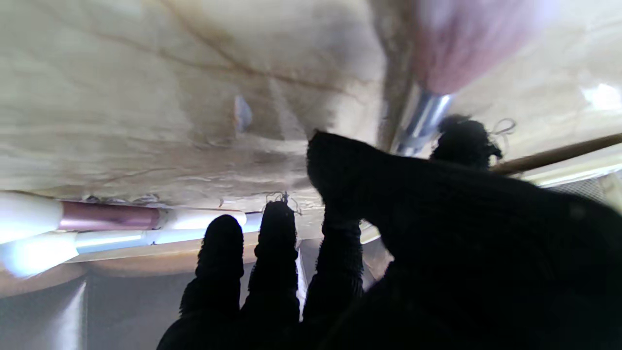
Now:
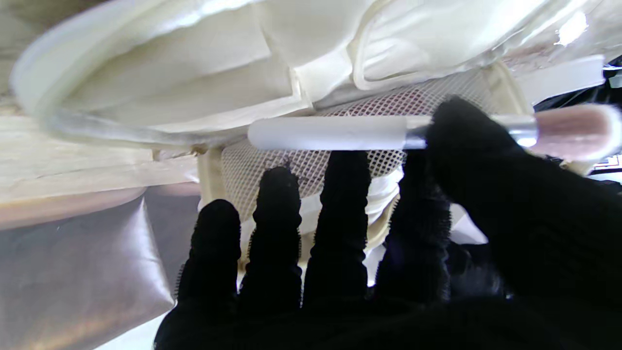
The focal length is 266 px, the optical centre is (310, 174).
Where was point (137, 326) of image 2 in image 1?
out of view
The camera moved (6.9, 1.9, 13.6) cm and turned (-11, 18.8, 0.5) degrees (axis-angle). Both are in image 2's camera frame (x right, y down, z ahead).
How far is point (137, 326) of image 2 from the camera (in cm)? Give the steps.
Same point in image 1: out of view, so can't triangulate
Depth ≈ 40.3 cm
